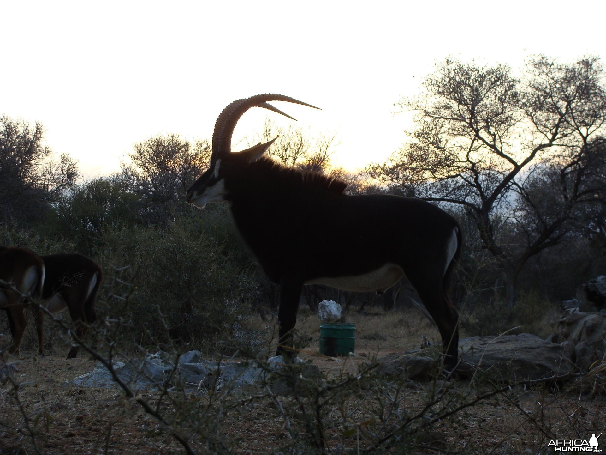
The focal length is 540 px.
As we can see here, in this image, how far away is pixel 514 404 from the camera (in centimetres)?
204

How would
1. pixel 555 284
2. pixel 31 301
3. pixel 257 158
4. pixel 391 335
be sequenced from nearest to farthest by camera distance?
pixel 31 301
pixel 257 158
pixel 391 335
pixel 555 284

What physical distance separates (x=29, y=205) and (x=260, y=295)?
34.3ft

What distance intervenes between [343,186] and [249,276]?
398 inches

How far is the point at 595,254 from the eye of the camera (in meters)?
23.8

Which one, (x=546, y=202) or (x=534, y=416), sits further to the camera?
(x=546, y=202)

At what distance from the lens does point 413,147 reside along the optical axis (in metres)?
20.3

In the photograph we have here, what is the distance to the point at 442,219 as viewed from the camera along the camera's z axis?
5004 millimetres

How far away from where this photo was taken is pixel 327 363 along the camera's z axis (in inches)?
272

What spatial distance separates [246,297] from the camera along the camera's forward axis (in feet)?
32.6

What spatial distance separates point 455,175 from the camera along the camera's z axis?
774 inches

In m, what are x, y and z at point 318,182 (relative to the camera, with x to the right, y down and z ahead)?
(0.16, -0.45, 5.38)

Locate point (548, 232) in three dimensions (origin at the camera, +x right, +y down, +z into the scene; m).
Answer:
(8.49, 0.18, 18.59)

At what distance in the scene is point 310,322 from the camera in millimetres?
17281

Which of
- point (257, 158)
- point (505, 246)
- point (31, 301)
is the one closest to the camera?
point (31, 301)

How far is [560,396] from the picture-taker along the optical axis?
2.72 metres

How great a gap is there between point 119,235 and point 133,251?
2.19 metres

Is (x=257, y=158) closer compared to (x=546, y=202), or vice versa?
(x=257, y=158)

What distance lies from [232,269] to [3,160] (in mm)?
17485

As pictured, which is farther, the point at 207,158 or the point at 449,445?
the point at 207,158

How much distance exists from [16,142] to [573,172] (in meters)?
23.7

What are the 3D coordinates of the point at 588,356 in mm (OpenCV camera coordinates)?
(2726, 1233, 5117)

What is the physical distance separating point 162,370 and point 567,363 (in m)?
3.53
